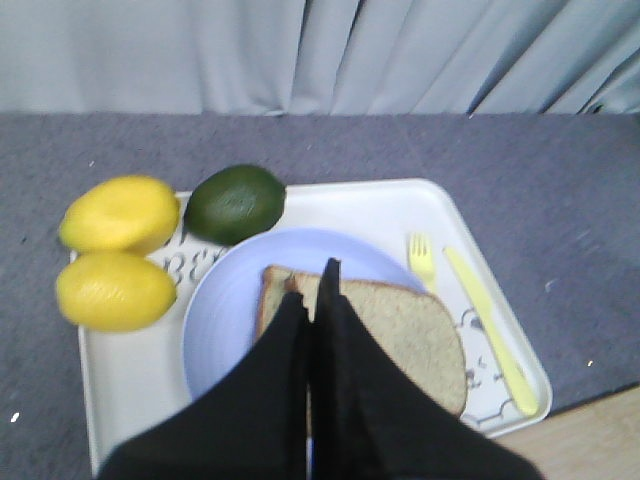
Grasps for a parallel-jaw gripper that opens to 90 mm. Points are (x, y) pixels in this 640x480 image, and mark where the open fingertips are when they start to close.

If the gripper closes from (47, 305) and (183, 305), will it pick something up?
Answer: Yes

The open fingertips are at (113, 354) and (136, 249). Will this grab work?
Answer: Yes

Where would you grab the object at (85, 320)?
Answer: [[51, 285], [179, 310]]

